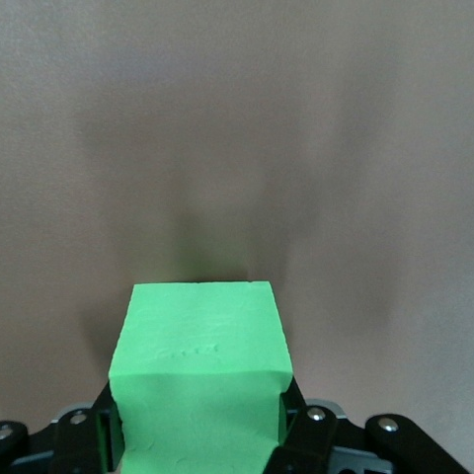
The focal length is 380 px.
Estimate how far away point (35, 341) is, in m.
0.173
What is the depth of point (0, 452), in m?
0.098
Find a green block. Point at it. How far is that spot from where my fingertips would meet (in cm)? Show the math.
Where the fingertips would meet: at (204, 377), depth: about 16.4 cm
Green block: at (199, 374), depth: about 11.5 cm
Ahead = object depth - fingertip depth = 11.5 - 16.4 = -4.9 cm
Right of the fingertips: about 0.2 cm
Down from the fingertips: about -1.9 cm
Total distance = sqrt(ahead^2 + right^2 + down^2) = sqrt((-4.9)^2 + 0.2^2 + (-1.9)^2) = 5.3 cm
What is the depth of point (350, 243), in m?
0.180
